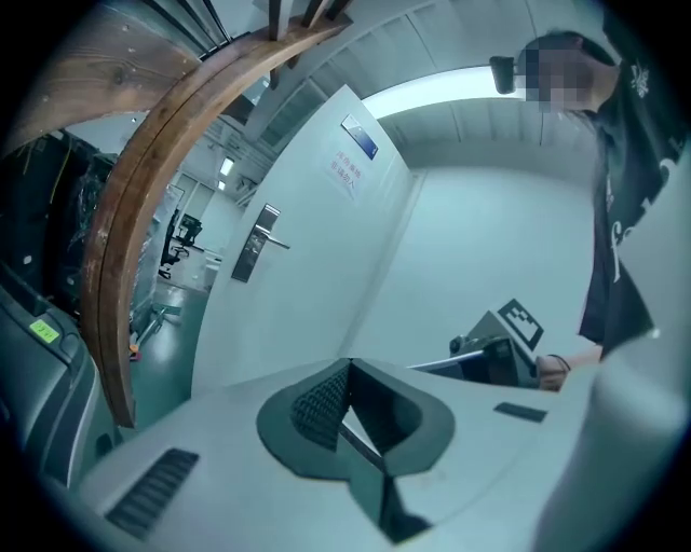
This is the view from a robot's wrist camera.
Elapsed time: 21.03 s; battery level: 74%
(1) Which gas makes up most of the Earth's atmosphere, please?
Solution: Nitrogen
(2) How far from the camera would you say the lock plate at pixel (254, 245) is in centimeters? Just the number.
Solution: 60.6
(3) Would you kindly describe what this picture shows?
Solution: A fisheye view of an indoor space with a white door, a curved wooden piece on the left, a gripper at the bottom, and a person in a dark shirt on the right holding a device with a black-and-white square marker.
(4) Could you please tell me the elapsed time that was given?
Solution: 21.03 s
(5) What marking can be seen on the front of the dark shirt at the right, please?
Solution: It has pale lettering on it.
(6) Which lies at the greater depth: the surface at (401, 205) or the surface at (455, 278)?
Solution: surface at (401, 205)
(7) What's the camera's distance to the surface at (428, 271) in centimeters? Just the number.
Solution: 96.4
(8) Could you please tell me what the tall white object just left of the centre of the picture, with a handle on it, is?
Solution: A door
